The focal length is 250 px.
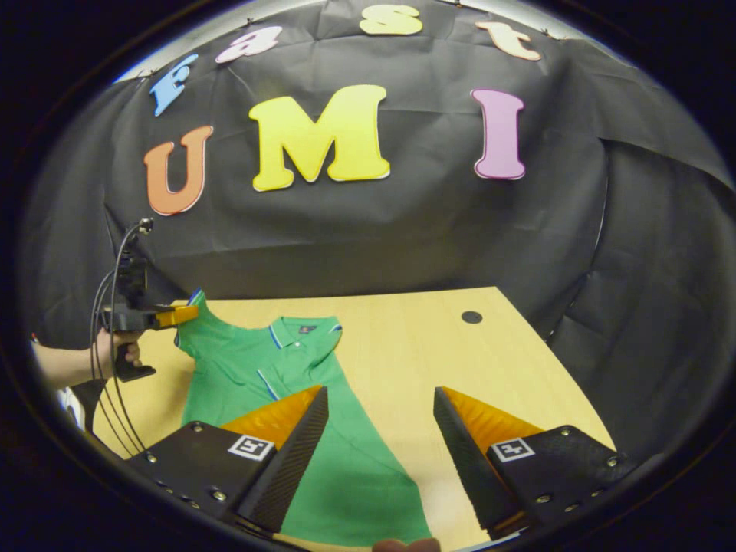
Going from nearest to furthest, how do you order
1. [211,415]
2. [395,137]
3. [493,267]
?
1. [211,415]
2. [395,137]
3. [493,267]

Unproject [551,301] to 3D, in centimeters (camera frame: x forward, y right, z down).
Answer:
(69.3, 65.5, 10.0)

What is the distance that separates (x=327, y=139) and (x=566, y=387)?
808mm

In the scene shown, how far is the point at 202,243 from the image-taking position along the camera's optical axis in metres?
0.61

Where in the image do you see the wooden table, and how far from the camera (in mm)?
[412,345], 490 mm

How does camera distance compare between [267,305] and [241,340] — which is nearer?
[241,340]

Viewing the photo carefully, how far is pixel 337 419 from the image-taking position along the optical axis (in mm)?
319

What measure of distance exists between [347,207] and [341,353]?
389 mm

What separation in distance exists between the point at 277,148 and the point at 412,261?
19.74 inches

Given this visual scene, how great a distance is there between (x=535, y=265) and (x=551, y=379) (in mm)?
438

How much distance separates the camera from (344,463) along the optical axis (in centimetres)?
24.4

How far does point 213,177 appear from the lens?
525 mm

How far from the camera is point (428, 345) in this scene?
48.8cm

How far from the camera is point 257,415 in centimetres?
9.8

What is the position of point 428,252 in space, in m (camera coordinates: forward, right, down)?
(0.646, 0.164, -0.073)

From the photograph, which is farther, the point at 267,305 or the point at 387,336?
the point at 267,305

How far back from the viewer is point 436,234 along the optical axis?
0.62 m

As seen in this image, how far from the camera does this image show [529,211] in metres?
0.56
